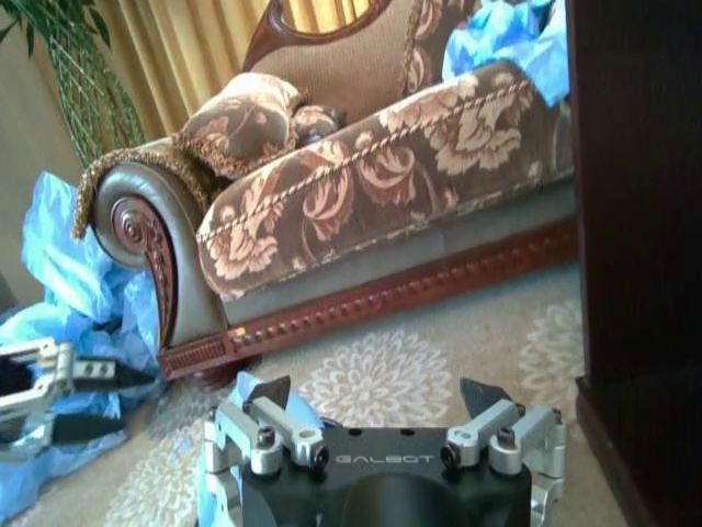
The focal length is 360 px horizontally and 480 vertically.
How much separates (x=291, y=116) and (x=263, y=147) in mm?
372

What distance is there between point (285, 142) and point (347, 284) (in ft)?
1.313

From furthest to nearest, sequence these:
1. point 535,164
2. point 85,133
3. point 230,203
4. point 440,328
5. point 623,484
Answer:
point 85,133, point 440,328, point 230,203, point 535,164, point 623,484

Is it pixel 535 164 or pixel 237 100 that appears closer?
pixel 535 164

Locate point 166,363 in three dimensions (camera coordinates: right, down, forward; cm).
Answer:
(-60.3, 22.4, 113.3)

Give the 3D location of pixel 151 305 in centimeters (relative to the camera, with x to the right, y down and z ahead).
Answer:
(-72.1, 9.4, 126.0)

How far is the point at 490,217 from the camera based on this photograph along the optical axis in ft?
2.989

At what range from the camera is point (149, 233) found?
100.0cm

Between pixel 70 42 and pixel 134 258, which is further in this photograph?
pixel 70 42

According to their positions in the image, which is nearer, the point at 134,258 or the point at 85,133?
the point at 134,258

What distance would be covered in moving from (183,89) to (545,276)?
253.1cm

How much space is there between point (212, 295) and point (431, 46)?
3.287ft

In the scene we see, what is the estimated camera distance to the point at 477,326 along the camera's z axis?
38.46 inches

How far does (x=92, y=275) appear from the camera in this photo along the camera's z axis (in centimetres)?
135.6

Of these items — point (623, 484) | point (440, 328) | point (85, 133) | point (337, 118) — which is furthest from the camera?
point (85, 133)

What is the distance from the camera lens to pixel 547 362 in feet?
2.641

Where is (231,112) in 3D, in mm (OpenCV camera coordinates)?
(-361, -347, 1043)

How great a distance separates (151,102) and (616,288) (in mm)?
2921

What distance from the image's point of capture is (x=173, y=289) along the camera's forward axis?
1055 mm

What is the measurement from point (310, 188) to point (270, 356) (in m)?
0.550

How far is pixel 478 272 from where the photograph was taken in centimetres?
95.2

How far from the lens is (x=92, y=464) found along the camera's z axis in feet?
3.607

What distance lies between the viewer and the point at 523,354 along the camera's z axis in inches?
33.40
